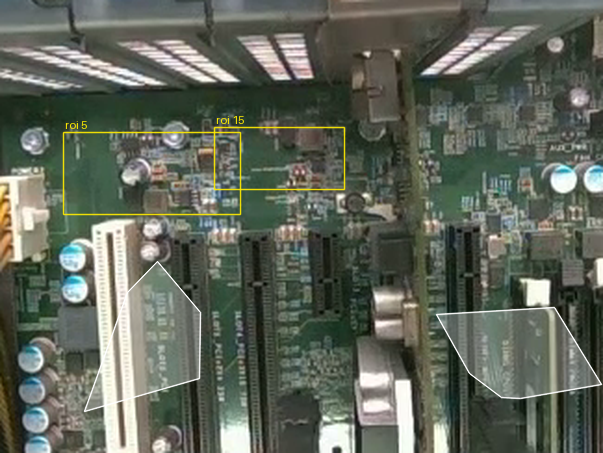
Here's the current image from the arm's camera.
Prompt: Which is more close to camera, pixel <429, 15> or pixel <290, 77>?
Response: Pixel <429, 15>.

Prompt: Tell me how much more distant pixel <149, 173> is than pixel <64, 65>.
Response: Around 69 mm.

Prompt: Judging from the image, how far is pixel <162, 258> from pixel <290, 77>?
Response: Around 67 mm.

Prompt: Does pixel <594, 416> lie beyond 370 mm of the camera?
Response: No.

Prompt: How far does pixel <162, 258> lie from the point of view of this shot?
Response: Around 221 mm.

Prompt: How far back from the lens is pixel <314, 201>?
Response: Around 220 mm.

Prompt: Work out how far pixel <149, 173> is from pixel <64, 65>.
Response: Around 71 mm.

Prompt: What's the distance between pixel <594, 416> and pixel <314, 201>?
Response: Around 108 mm.

